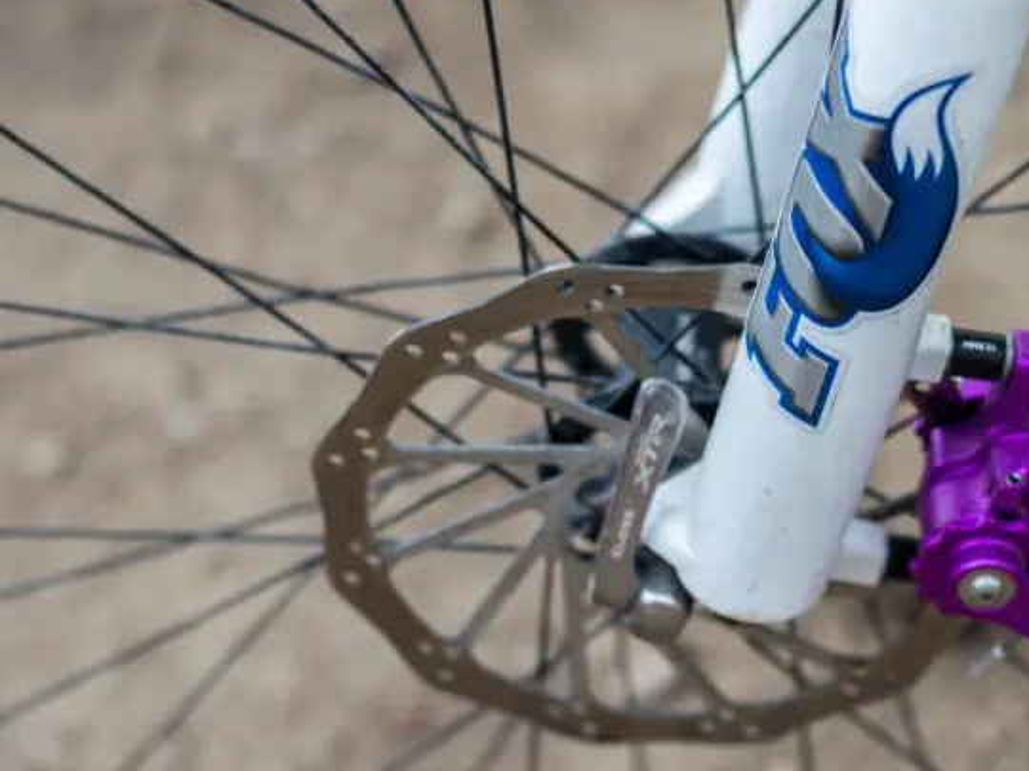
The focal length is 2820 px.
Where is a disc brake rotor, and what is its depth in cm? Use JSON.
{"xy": [559, 539], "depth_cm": 69.6}
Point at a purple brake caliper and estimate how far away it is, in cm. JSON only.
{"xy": [1014, 495], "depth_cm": 65.4}
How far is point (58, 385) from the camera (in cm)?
100.3
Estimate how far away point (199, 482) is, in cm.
97.7
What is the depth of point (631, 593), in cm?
68.6
